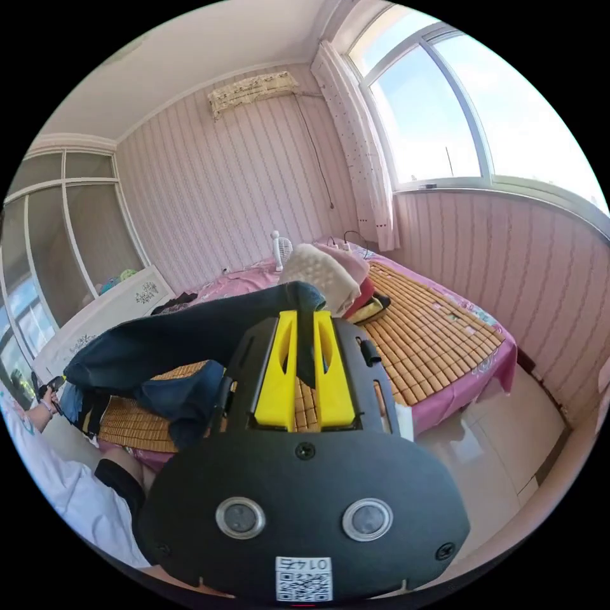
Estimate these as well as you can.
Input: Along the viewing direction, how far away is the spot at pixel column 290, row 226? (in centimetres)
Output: Roughly 202.0 cm from the viewpoint.
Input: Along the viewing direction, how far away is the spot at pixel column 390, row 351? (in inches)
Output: About 18.4 in from the camera.
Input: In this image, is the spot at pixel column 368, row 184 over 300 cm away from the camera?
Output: No.
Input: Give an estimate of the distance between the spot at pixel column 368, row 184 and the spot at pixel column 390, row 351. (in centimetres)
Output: Roughly 168.9 cm.
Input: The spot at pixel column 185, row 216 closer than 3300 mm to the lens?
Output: Yes.
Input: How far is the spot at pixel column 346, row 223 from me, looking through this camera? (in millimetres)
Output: It's roughly 2098 mm from the lens.
